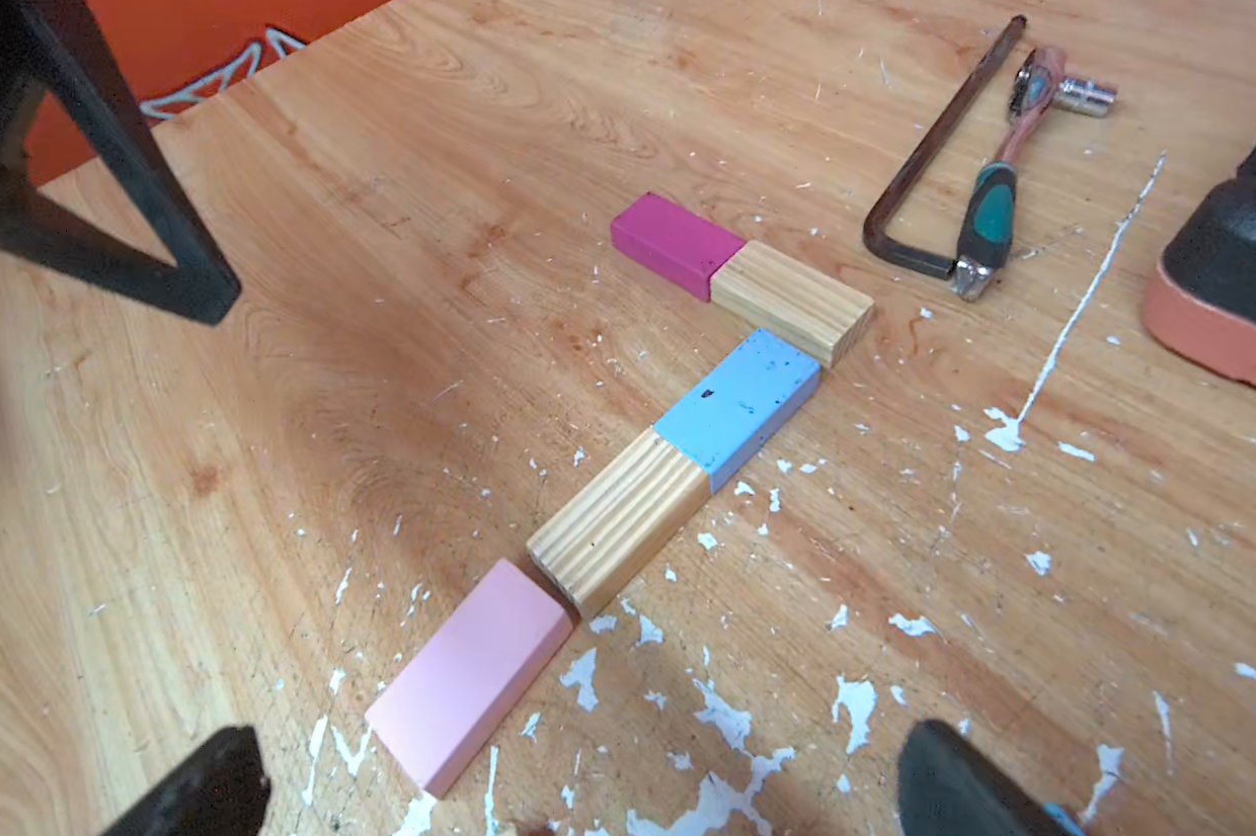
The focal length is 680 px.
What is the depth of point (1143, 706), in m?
0.183
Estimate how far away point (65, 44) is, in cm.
16.8
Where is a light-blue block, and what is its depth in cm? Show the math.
Position in the image: (728, 416)
Opposite edges: (712, 371), (772, 433)
Apparent size = √((772 - 712)² + (433 - 371)²) = 86 px
Real size ≈ 3.1 cm
Distance from the camera = focal length · real size / apparent size = 680 · 3.1 / 86 = 24.5 cm
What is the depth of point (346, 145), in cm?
44.6
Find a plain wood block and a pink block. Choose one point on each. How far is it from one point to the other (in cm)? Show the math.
Plain wood block: at (614, 525), depth ≈ 22.7 cm
Pink block: at (452, 694), depth ≈ 20.3 cm
Difference in the image plane ≈ 6.5 cm
Depth difference = 22.7 - 20.3 = 2.4 cm
Distance = √(difference in the image plane² + depth difference²) = √(6.5² + 2.4²) = 6.9 cm
